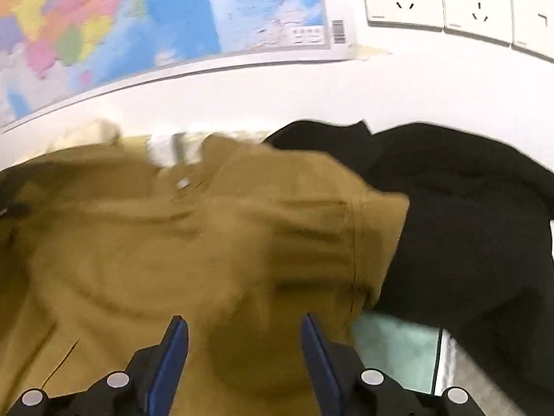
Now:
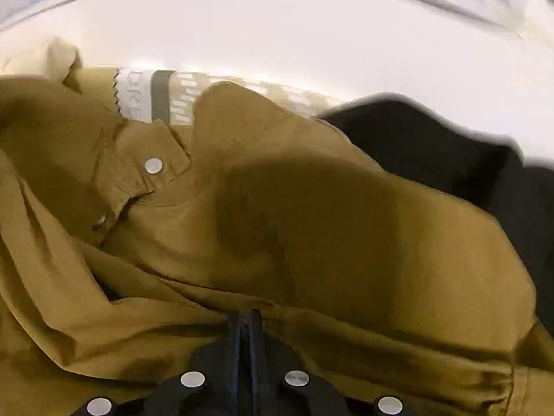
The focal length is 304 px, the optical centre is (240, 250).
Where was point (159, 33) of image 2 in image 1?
[169, 110]
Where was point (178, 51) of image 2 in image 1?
[183, 120]
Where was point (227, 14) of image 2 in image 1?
[208, 92]
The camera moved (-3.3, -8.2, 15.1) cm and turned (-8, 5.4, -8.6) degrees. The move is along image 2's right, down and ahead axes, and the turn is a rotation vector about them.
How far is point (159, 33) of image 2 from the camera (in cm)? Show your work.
Match in image 1: (169, 110)
Lens distortion: too large to triangulate
Depth ~ 22.4 cm
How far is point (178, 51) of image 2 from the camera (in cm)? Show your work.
Match in image 1: (183, 120)
Lens distortion: too large to triangulate
Depth ~ 24.0 cm
